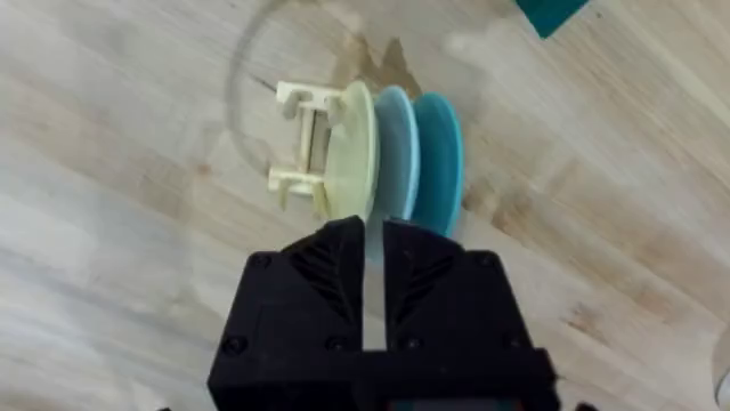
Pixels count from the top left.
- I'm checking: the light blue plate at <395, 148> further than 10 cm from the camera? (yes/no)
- yes
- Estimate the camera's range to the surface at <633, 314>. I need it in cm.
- Around 42.9 cm.
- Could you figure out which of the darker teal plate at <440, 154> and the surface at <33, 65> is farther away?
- The more distant is the surface at <33, 65>.
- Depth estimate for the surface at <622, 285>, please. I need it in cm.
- Close to 41.3 cm.
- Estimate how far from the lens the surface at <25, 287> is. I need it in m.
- Approximately 0.353 m.
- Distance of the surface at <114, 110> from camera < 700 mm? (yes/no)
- yes
